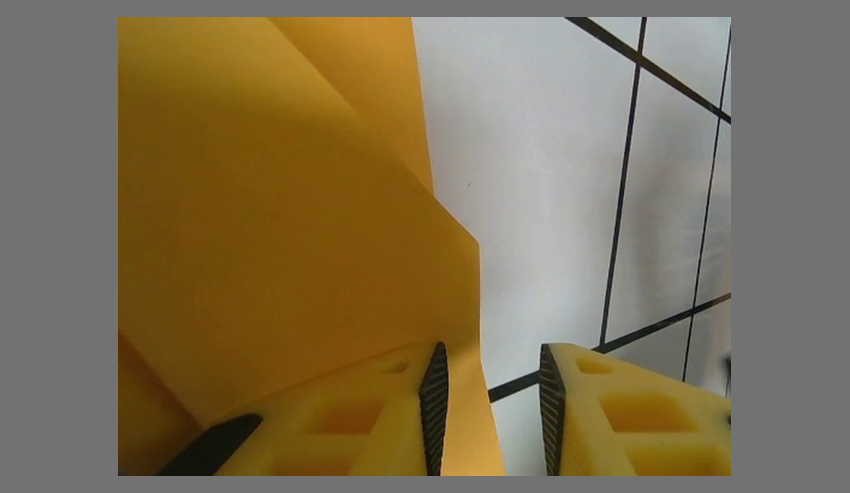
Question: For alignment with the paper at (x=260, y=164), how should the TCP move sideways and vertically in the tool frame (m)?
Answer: left by 0.033 meters and up by 0.046 meters

